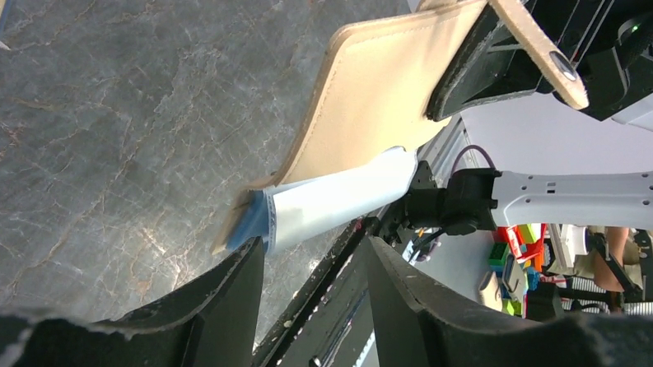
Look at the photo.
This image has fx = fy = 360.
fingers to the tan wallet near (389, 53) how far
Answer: About 8.1 cm straight-line.
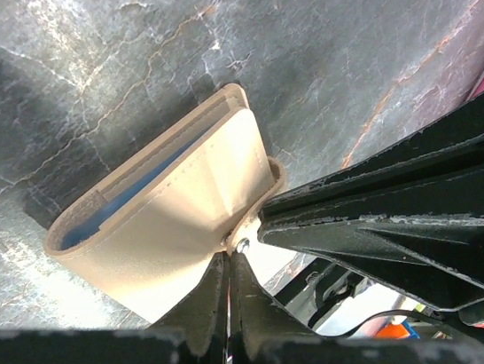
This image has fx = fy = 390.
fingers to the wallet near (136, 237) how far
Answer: About 4.4 cm straight-line.
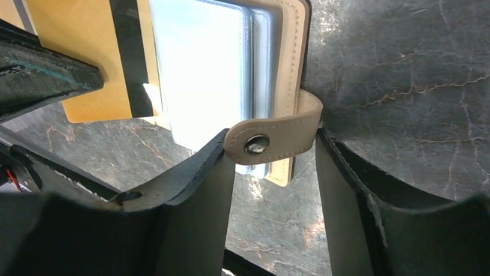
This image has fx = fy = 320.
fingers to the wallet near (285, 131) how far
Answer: About 2.1 cm straight-line.
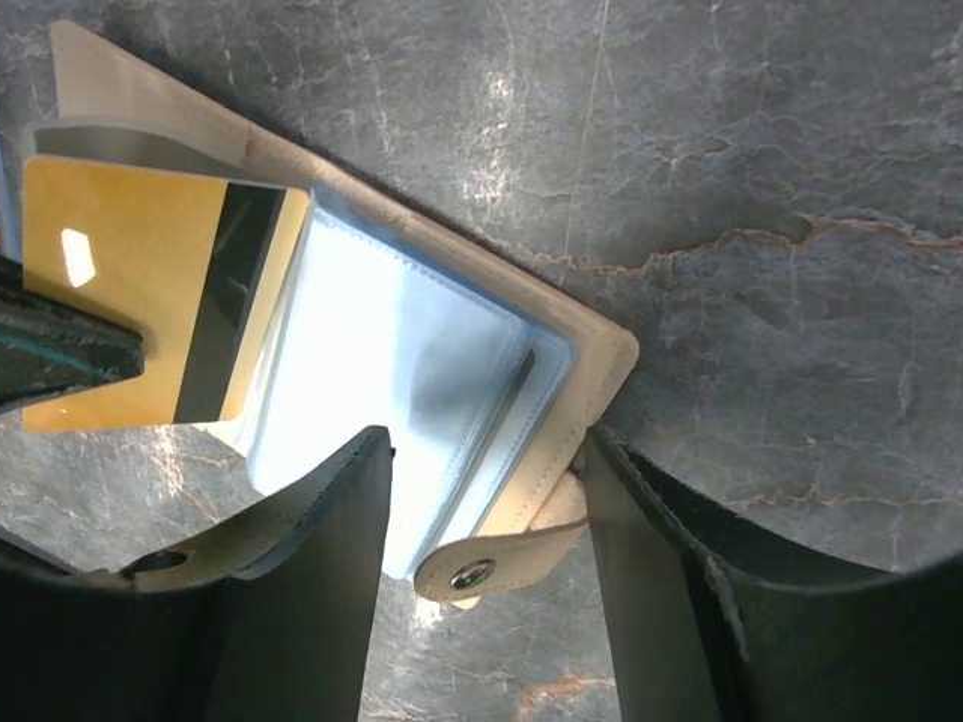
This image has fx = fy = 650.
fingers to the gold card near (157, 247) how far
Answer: About 8.5 cm straight-line.
